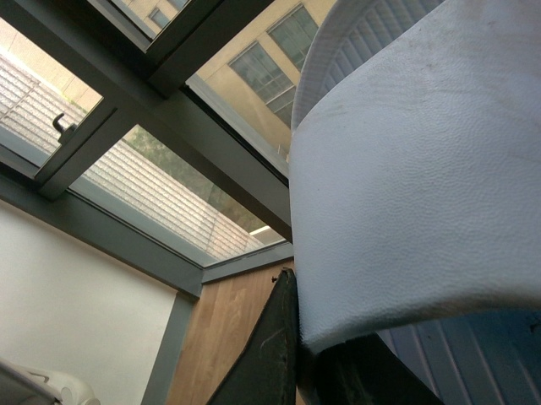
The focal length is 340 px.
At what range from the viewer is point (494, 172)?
0.197 feet

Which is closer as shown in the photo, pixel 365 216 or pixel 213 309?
pixel 365 216

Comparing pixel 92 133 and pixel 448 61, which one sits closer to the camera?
pixel 448 61

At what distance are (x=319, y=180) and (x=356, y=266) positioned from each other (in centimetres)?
2.5

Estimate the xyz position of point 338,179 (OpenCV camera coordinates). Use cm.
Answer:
(1.6, -0.6, 7.9)

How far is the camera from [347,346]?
6.5cm

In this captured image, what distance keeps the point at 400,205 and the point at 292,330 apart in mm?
33

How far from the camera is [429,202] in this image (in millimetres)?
63

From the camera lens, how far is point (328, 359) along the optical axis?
66 millimetres

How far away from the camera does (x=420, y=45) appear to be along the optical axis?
3.18 inches

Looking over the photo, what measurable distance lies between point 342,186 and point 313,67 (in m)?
0.089

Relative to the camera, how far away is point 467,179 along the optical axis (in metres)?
0.061

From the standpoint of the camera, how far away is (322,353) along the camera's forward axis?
0.227ft

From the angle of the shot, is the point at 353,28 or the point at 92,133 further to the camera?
the point at 92,133

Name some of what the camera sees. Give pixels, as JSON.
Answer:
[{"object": "dark-framed window", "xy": [153, 194]}]

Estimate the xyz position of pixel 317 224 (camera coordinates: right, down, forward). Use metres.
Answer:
(0.011, 0.004, 0.080)

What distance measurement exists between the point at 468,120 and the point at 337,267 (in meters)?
0.039

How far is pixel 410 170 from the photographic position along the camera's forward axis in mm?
67
